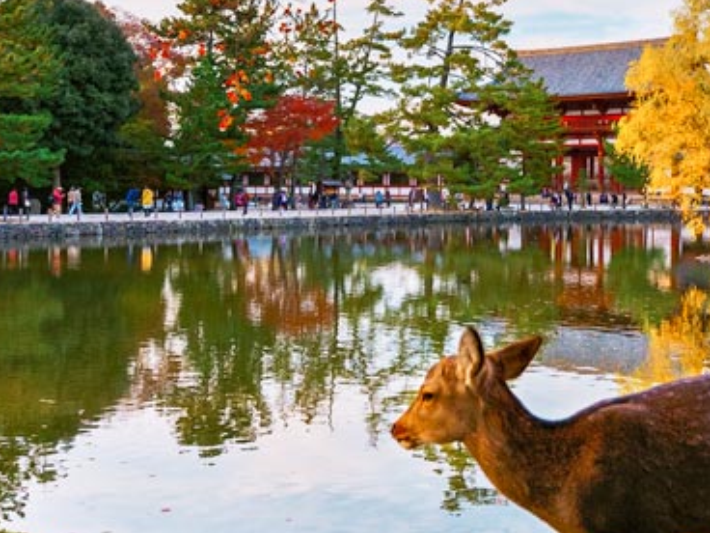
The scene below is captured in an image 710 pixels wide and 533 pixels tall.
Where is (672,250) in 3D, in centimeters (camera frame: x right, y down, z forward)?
(1120, -57, 3623)

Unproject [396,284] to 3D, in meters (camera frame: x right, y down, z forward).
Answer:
(0.97, 0.42, 24.40)

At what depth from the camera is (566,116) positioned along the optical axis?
59505 mm

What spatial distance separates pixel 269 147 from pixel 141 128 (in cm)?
562

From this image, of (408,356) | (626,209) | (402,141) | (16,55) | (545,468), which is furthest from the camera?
(626,209)

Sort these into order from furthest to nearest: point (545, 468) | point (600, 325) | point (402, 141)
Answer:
point (402, 141) → point (600, 325) → point (545, 468)

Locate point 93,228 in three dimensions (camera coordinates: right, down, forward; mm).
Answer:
(-8852, -1313, 37434)

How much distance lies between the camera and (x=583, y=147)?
197 ft

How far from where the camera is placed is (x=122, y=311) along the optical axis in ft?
63.2

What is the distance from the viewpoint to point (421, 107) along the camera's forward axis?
44347 mm

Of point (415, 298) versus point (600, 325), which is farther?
point (415, 298)

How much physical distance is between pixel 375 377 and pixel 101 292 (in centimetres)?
1009

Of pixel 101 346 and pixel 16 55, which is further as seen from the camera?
pixel 16 55

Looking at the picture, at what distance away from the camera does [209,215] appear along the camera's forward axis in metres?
43.7

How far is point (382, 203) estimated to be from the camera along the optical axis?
55.7 meters

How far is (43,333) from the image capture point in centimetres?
1695

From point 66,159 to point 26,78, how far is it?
724cm

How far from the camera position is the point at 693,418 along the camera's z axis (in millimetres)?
3555

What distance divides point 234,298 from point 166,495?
12.9 metres

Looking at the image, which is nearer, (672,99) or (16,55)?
(672,99)

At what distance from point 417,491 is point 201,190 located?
44894mm

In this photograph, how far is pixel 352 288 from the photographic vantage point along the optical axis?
23699mm

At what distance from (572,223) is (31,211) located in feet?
81.0
